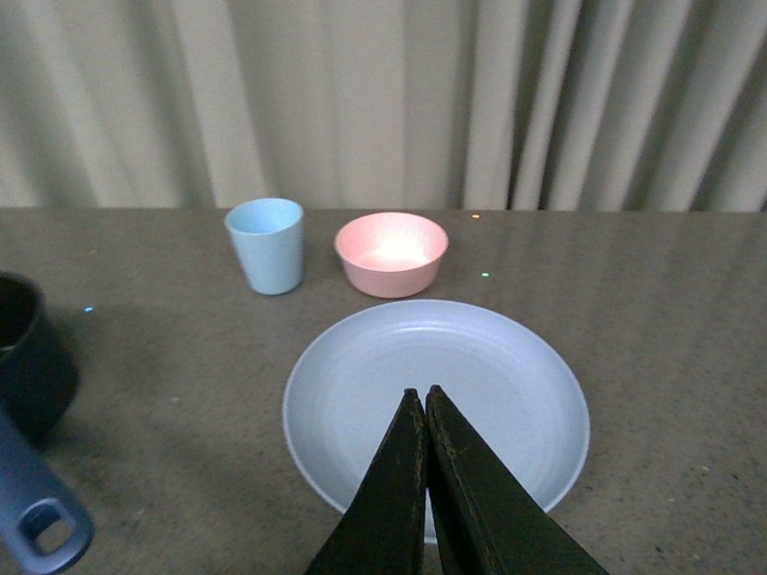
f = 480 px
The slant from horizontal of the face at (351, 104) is 85°.
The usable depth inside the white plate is 2.3cm.
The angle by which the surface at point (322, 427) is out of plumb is 66°.
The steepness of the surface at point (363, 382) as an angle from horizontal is 5°.
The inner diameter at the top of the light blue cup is 7.2cm.
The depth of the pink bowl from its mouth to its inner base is 4.4cm.
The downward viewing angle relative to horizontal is 36°.
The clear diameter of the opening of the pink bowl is 11.6cm.
